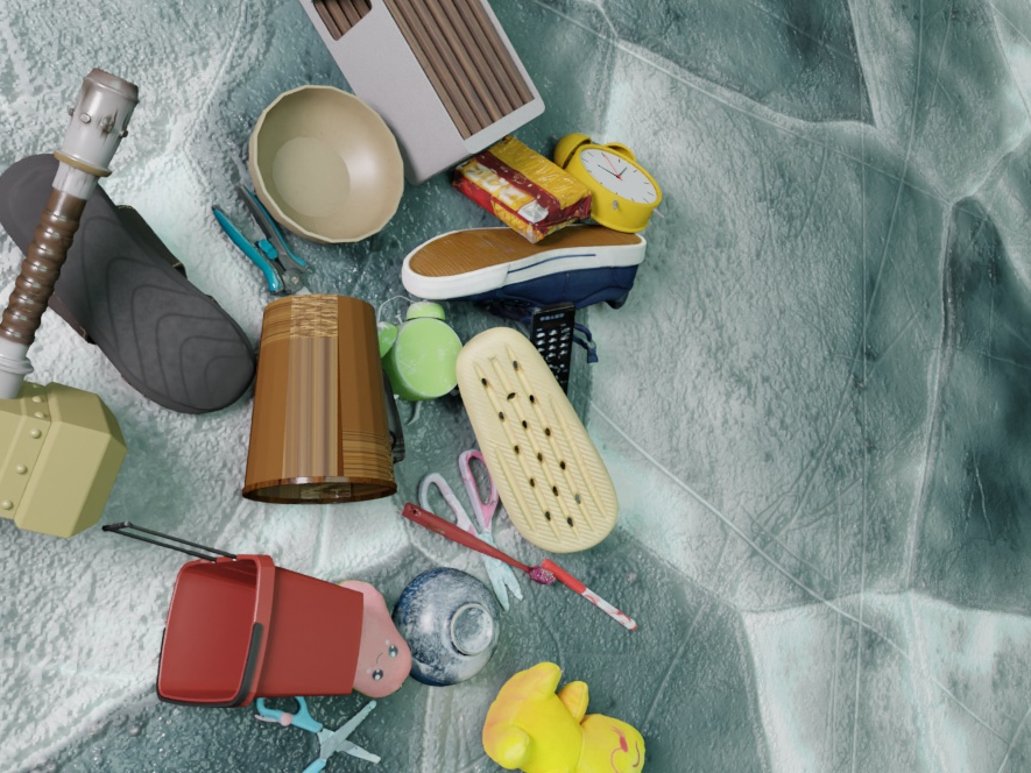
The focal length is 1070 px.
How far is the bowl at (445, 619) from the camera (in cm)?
103.0
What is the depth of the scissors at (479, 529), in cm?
108.2
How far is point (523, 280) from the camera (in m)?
1.069
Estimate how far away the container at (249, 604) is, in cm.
85.6
